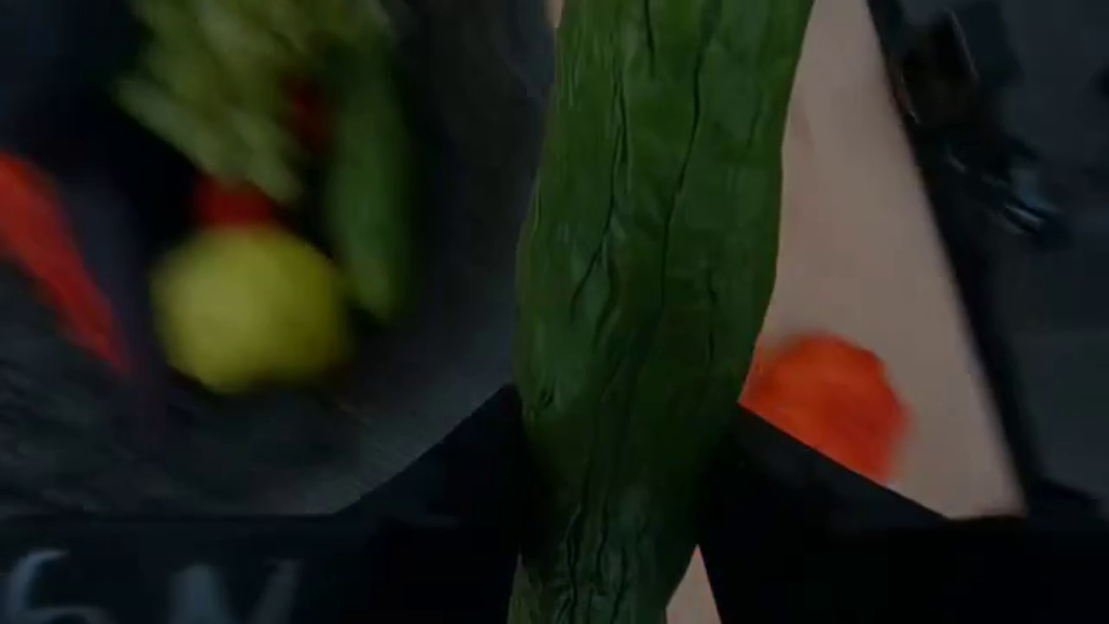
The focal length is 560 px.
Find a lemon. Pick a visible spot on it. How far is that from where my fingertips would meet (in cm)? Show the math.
Where the fingertips would meet: pixel (610, 416), depth ≈ 11.0 cm
Lemon: pixel (248, 286), depth ≈ 22.8 cm
Forward = object depth - fingertip depth = 22.8 - 11.0 = 11.8 cm
Right of the fingertips ≈ -13.7 cm
Down from the fingertips ≈ -3.2 cm
Straight-line distance = √(forward² + right² + down²) = √(11.8² + (-13.7)² + (-3.2)²) = 18.4 cm
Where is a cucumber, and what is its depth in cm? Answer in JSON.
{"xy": [648, 243], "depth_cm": 6.9}
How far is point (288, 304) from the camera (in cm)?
23.5
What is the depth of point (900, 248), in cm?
32.0
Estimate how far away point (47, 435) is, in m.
0.290
